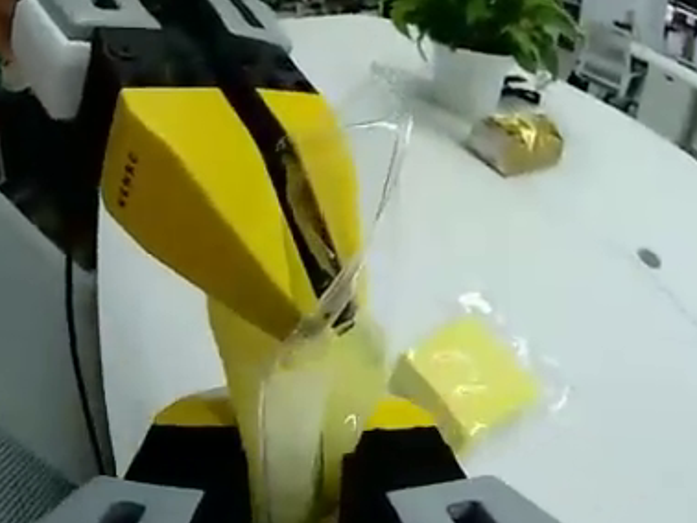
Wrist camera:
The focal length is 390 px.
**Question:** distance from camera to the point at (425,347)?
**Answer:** Roughly 0.270 metres from the viewpoint.

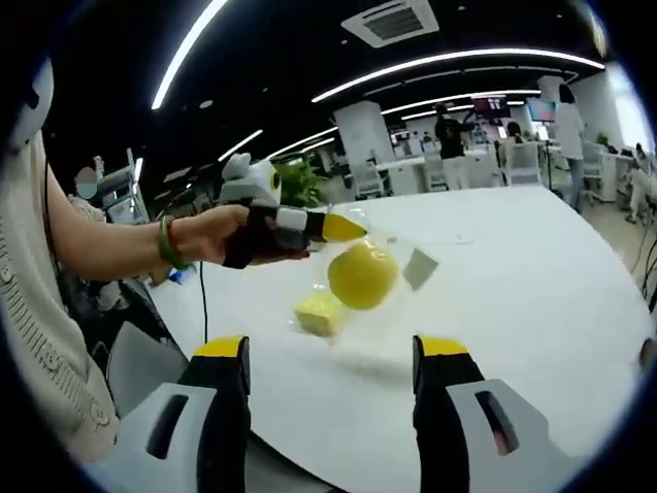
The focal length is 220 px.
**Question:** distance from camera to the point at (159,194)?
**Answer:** Roughly 4.304 metres from the viewpoint.

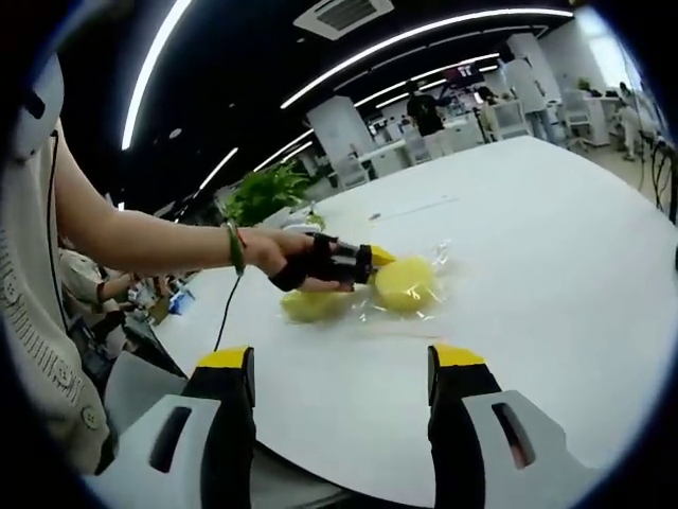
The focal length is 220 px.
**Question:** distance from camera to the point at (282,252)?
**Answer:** Roughly 0.295 metres from the viewpoint.

